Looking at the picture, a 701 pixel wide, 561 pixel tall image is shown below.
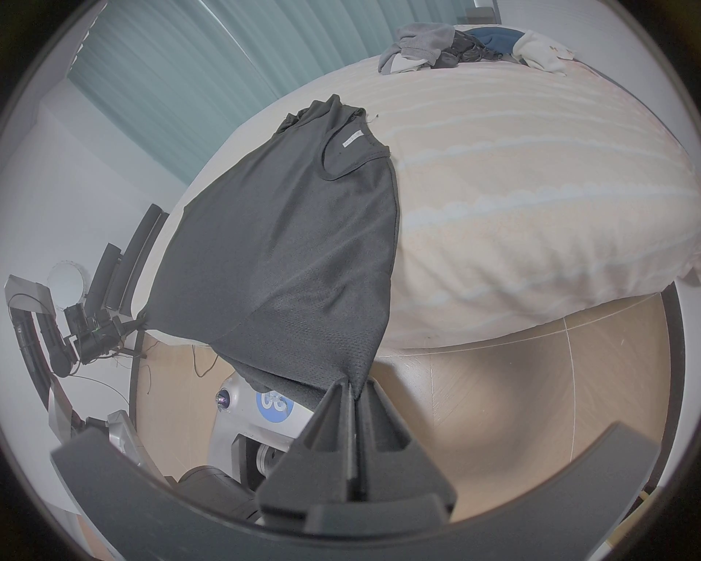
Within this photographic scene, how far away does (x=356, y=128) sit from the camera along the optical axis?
9.03 inches

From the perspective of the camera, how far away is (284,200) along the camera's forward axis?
0.693 ft

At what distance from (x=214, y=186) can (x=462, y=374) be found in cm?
80.1

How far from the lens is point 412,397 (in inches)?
16.98

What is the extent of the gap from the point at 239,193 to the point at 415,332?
36.0cm

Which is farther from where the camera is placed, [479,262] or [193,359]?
[193,359]

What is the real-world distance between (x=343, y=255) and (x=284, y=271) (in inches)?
2.50

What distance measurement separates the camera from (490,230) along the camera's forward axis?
0.118m

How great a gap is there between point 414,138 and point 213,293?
32.1cm

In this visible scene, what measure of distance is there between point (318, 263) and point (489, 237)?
0.434ft

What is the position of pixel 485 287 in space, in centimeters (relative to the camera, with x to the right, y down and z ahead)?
(11.4, 0.6, 13.9)

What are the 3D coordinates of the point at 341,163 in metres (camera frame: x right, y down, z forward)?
(-0.010, -0.134, 0.196)

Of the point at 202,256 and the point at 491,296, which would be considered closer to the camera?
the point at 491,296

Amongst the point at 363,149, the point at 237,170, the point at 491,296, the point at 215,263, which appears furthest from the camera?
the point at 237,170

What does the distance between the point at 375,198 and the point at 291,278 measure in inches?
3.97

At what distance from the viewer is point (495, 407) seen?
0.339m

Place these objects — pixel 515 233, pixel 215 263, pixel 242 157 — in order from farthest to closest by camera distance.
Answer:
pixel 242 157
pixel 215 263
pixel 515 233

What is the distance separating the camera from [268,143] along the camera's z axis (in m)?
0.352

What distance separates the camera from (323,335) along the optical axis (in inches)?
4.93

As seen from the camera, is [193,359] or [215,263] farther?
[193,359]

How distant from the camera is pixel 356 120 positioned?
24.3cm

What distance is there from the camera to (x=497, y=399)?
1.128 feet

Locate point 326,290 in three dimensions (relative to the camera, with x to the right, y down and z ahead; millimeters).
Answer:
(-17, 8, 143)
